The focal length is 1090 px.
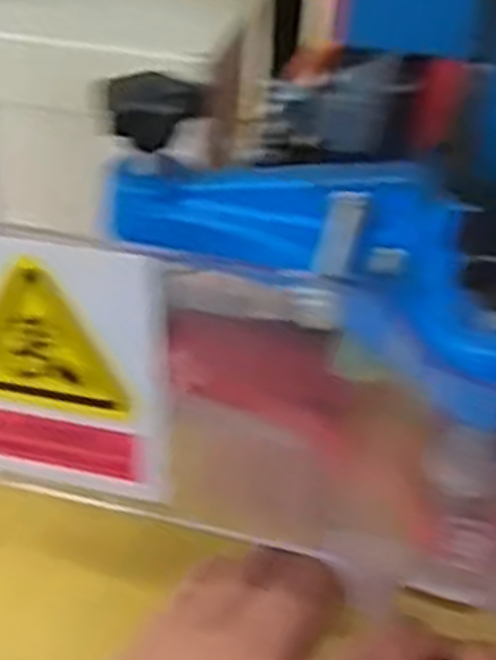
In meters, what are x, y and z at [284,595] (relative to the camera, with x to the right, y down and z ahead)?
(0.013, 0.103, 0.432)

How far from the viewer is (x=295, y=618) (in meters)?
0.422

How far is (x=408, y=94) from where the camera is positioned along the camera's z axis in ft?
1.400

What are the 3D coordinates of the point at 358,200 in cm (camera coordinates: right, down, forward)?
(3.5, -4.2, 35.0)

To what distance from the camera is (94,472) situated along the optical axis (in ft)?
1.232

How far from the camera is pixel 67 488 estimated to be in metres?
0.380

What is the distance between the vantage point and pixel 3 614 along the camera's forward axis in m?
0.455

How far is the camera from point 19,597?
18.28 inches

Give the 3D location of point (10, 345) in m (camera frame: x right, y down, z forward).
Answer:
(-0.078, 0.005, 0.352)

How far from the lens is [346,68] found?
1.459 feet

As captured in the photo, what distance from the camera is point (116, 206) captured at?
14.74 inches

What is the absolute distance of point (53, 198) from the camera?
0.444 meters
